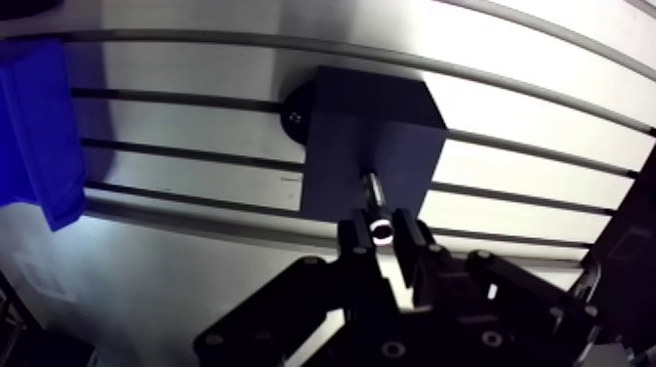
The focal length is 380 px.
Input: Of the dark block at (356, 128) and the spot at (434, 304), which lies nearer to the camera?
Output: the spot at (434, 304)
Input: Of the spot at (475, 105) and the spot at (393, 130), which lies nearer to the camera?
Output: the spot at (393, 130)
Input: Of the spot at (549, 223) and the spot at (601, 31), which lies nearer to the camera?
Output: the spot at (601, 31)
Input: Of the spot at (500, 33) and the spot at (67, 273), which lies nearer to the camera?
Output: the spot at (500, 33)
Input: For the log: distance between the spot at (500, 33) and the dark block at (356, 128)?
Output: About 130mm apart.
